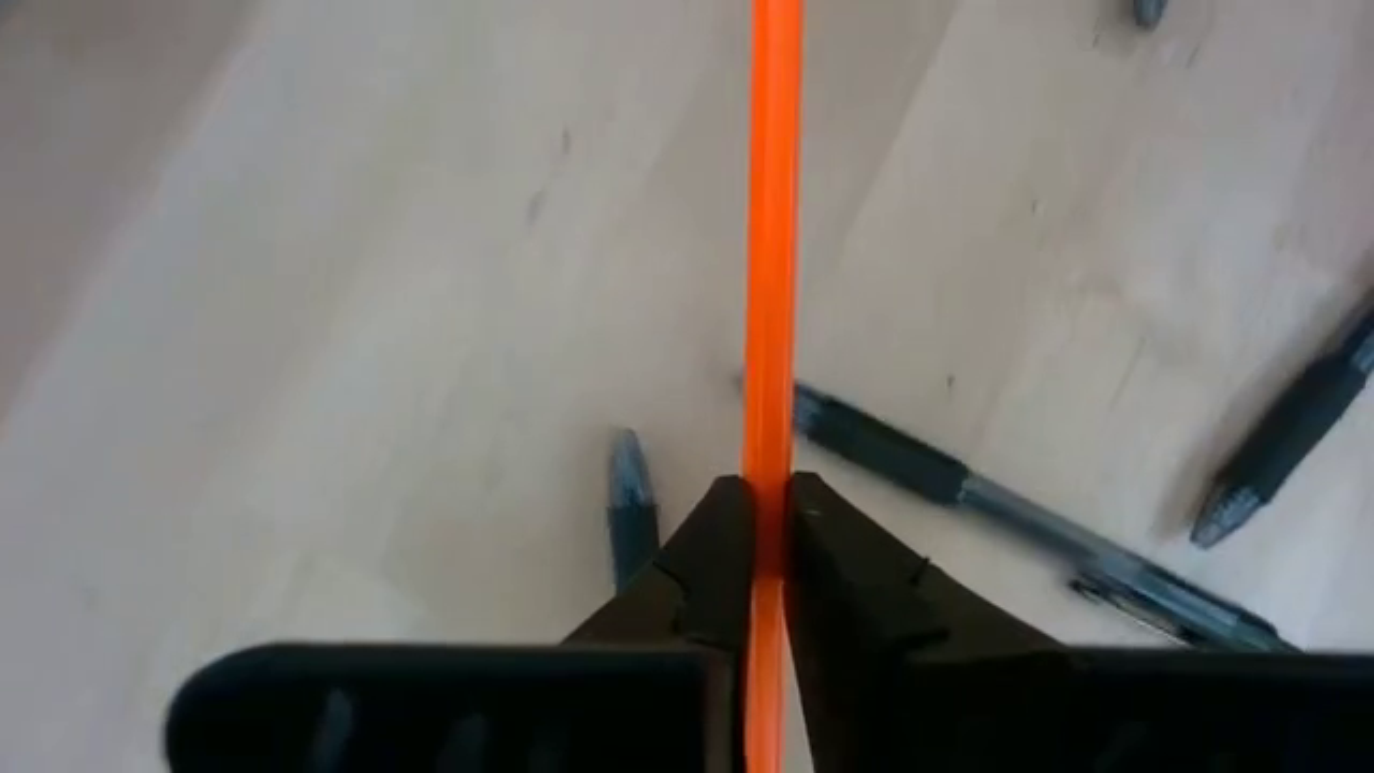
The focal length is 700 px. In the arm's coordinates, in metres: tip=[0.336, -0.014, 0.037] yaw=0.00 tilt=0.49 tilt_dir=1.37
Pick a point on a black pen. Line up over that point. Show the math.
Black pen: pixel (1319, 396)
Going straight down, the gripper lands at: (719, 506)
Error right in the picture: about 0.140 m
Error up in the picture: about 0.024 m
Picture right, in the arm's axes = (cos(yaw), sin(yaw)) = (cos(0.00), sin(0.00)) = (1.000, 0.000)
Picture up, in the arm's axes = (-sin(yaw), cos(yaw)) = (0.000, 1.000)
Move = error right * picture right + error up * picture up = 0.140 * (1.000, 0.000) + 0.024 * (0.000, 1.000) = (0.140, 0.024) m
Target = tip + move = (0.336, -0.014) + (0.140, 0.024) = (0.476, 0.010) m
Distance to move = sqrt(0.140^2 + 0.024^2) = 0.142 m
Already lined up (within 0.02 m)? 0.142 >= 0.02, so no
